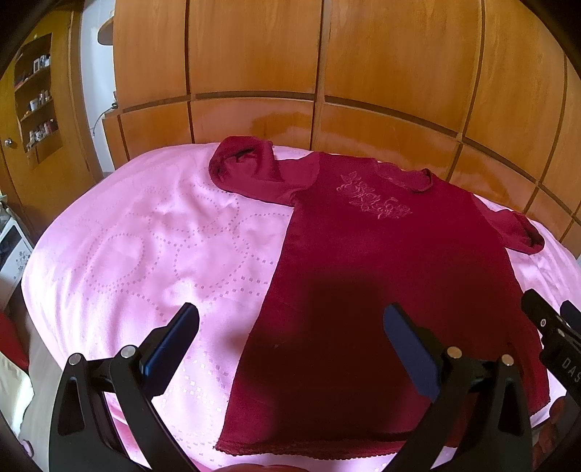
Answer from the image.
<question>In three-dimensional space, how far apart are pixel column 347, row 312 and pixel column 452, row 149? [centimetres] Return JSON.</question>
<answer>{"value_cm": 54.5}</answer>
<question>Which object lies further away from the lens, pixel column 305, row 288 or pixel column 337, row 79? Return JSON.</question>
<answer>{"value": "pixel column 337, row 79"}</answer>
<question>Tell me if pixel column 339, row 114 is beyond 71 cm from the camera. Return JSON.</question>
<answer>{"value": false}</answer>
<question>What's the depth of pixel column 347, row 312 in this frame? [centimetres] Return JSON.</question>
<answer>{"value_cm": 20.8}</answer>
